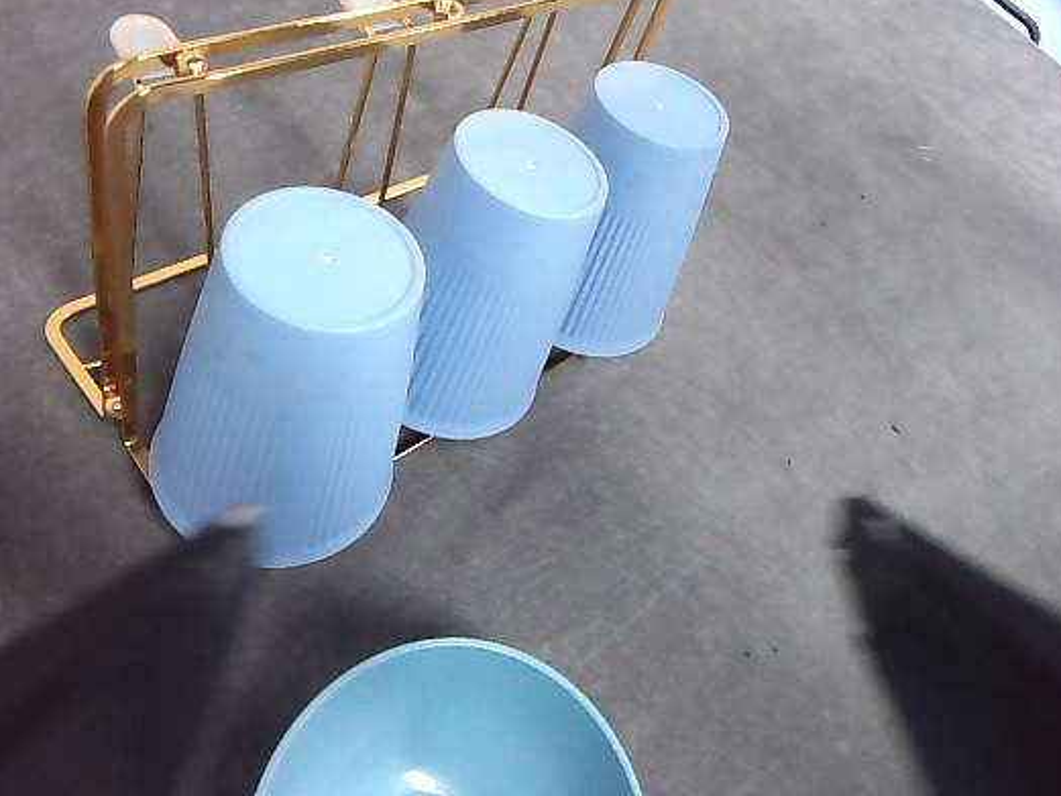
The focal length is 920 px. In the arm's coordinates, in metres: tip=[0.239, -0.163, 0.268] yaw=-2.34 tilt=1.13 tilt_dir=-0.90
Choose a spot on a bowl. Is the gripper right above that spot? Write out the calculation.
Bowl: pixel (444, 723)
Where the gripper would land: below the image
Offset right in the image ≈ 0.022 m
Offset up in the image ≈ 0.051 m
Image right, in the arm's axes = (cos(yaw), sin(yaw)) = (cos(-2.34), sin(-2.34)) = (-0.696, -0.718)
Image up, in the arm's axes = (-sin(yaw), cos(yaw)) = (0.718, -0.696)
Move = offset right × image right + offset up × image up = 0.022 × (-0.696, -0.718) + 0.051 × (0.718, -0.696) = (0.021, -0.051) m
Target = tip + move = (0.239, -0.163) + (0.021, -0.051) = (0.260, -0.214) m
Length of the move = √(0.021² + (-0.051)²) = 0.055 m
Lined up (within 0.02 m)? 0.055 ≥ 0.02, so no
